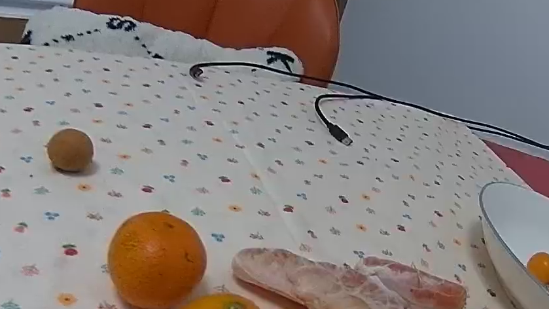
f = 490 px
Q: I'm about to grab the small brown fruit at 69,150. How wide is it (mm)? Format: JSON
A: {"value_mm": 27}
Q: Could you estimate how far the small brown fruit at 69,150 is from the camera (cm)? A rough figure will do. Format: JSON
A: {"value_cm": 27}
